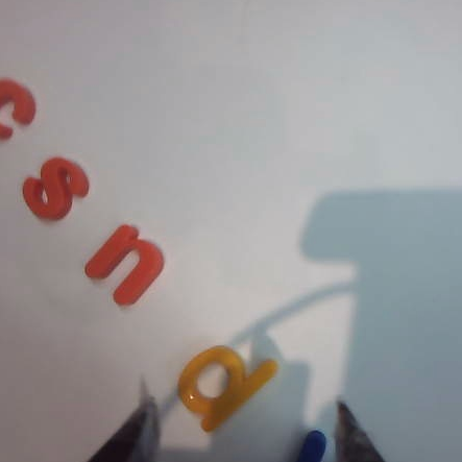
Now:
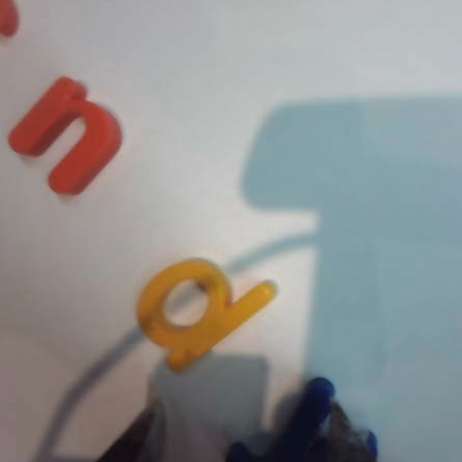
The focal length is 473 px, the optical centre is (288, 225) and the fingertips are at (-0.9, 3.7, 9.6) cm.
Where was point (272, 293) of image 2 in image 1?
[275, 369]
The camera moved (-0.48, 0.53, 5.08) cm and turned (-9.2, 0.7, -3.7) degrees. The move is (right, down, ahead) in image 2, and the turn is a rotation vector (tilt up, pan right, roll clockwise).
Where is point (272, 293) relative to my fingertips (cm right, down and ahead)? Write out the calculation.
In image 1: (275, 369)
Lens distortion: small
Corrected for the turn = (275, 369) rotated by (9.2, -0.7, 3.7) degrees = (263, 288)
Shift in x = 263 − 272 = -9 px, too small to triangulate
Depth ≈ 11.5 cm
Right of the camera = (x − centre x) × depth / focal length = (272 − 288) × 11.5 / 473 = -0.4 cm
Down from the camera = (y − centre y) × depth / focal length = (293 − 225) × 11.5 / 473 = 1.7 cm
From the fingertips = (right, down, depth) − fingertips = (-0.4, 1.7, 11.5) − (-0.9, 3.7, 9.6) = (0.5, -2.0, 1.9) cm
Would closing now pinch that exact spot? no
